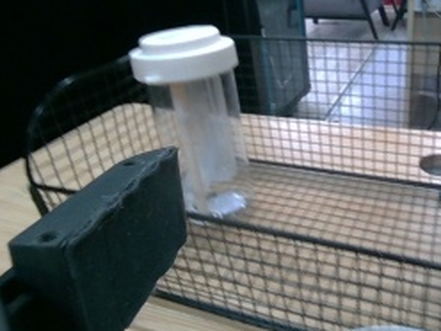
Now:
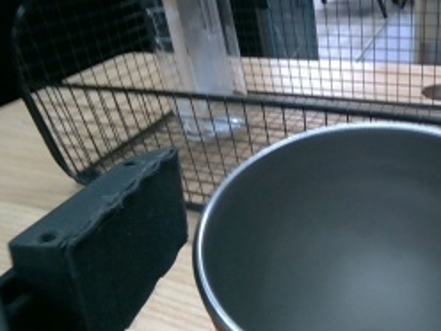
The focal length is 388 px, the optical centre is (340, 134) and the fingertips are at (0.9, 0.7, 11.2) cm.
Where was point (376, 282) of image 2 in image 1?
out of view
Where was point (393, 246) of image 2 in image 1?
out of view
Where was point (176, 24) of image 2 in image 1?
[185, 123]
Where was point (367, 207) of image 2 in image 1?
out of view
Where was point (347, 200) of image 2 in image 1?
out of view
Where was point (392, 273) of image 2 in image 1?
out of view
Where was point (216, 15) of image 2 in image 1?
[223, 107]
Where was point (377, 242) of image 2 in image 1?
out of view
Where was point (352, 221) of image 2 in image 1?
out of view
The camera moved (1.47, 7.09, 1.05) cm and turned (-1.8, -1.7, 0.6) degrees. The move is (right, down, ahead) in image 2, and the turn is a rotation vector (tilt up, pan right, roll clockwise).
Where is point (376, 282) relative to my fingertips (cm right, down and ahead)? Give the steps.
Match in image 1: out of view, so can't triangulate
Depth by eye ≈ 15.5 cm
Right of the camera = (x - centre x) × depth / focal length = (376 - 340) × 15.5 / 388 = 1.4 cm
Down from the camera = (y - centre y) × depth / focal length = (282 - 134) × 15.5 / 388 = 5.9 cm
Offset = (right, down, depth) - fingertips = (1.4, 5.9, 15.5) - (0.9, 0.7, 11.2) = (0.5, 5.2, 4.3) cm
Between the fingers? no
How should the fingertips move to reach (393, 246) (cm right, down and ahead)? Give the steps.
Match in image 1: out of view, so can't triangulate
Depth by eye ≈ 15.5 cm
Right of the camera = (x - centre x) × depth / focal length = (393 - 340) × 15.5 / 388 = 2.1 cm
Down from the camera = (y - centre y) × depth / focal length = (246 - 134) × 15.5 / 388 = 4.5 cm
Offset = (right, down, depth) - fingertips = (2.1, 4.5, 15.5) - (0.9, 0.7, 11.2) = (1.2, 3.8, 4.3) cm
Between the fingers? no
